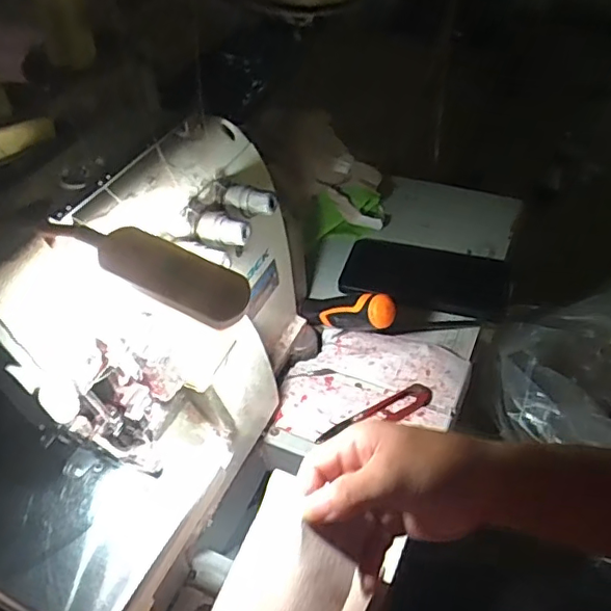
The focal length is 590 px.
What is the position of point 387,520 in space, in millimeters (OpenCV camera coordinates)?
(47, 125, 342)

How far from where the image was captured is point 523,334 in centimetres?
58.4

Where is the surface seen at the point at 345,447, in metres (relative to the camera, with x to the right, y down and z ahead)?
(0.023, 0.080, 0.333)

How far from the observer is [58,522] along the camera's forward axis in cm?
33.1

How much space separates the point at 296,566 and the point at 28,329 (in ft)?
0.604

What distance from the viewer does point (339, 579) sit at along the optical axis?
12.35 inches

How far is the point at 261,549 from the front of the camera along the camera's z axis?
0.317 meters

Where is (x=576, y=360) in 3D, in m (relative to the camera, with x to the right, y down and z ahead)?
(0.281, 0.057, 0.612)

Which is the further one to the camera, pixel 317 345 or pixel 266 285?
pixel 317 345

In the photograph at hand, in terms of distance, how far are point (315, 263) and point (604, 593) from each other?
39.7 cm

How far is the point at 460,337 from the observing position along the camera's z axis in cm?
55.4

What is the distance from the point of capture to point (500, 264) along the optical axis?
633 millimetres

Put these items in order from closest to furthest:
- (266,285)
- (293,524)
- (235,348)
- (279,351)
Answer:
1. (293,524)
2. (235,348)
3. (266,285)
4. (279,351)

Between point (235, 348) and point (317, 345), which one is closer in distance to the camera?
point (235, 348)

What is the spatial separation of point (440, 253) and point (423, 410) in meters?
0.211

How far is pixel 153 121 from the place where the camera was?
860 mm

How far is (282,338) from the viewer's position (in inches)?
21.18

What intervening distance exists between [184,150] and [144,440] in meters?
0.185

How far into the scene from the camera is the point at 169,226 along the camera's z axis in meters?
0.372

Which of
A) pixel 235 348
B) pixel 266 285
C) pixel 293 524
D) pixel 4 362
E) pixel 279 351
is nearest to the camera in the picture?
pixel 4 362

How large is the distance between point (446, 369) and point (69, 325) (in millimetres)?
328

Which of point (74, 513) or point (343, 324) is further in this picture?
point (343, 324)

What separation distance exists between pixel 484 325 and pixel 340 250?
0.584 feet
